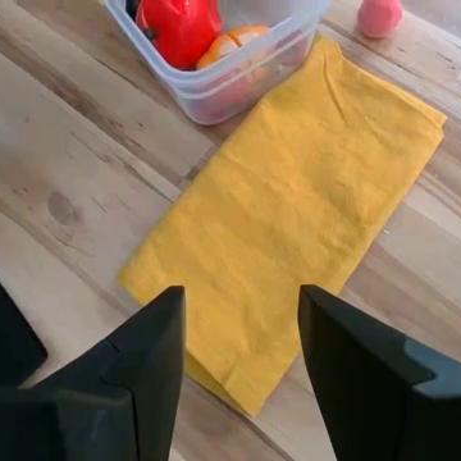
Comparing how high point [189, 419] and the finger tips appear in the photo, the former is lower.
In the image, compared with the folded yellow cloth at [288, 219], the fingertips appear lower.
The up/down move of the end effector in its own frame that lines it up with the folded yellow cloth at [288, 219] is 3.5 cm down.
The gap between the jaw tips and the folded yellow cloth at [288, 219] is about 17.7 cm.
